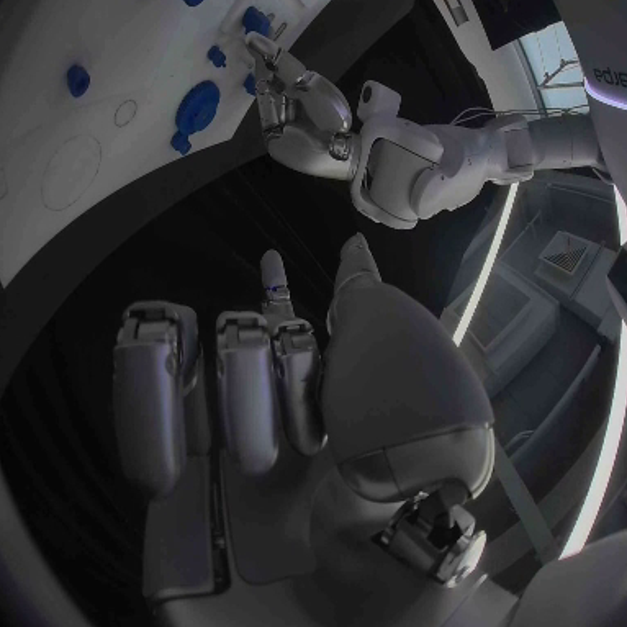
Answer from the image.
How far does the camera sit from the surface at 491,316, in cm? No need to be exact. approximately 214 cm
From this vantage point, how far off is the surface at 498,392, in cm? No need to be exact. approximately 183 cm
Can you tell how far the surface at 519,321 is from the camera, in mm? approximately 1854 mm
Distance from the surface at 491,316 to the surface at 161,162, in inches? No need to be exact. approximately 120 in
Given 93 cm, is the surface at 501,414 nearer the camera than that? no
